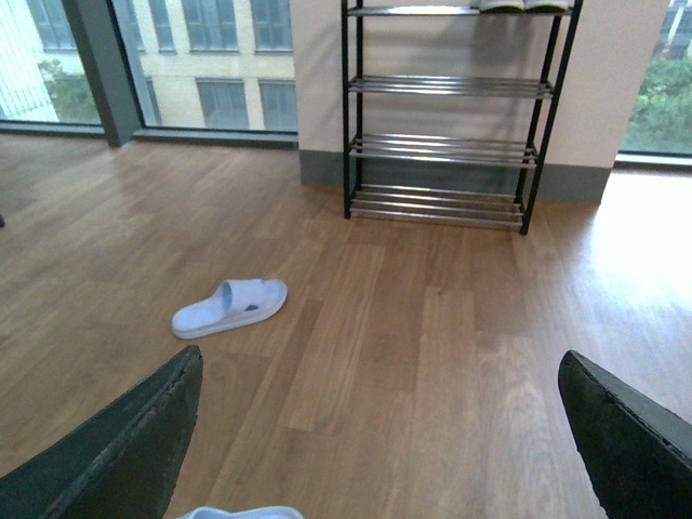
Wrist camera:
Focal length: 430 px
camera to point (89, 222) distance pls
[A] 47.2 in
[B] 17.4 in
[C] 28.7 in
[A] 47.2 in
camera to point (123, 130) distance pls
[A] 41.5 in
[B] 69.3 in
[B] 69.3 in
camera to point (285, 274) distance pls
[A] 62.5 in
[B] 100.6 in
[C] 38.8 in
[C] 38.8 in
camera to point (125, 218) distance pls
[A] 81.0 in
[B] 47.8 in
[B] 47.8 in
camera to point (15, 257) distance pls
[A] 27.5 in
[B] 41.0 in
[B] 41.0 in
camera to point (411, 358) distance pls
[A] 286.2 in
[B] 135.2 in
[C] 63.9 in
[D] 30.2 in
[D] 30.2 in
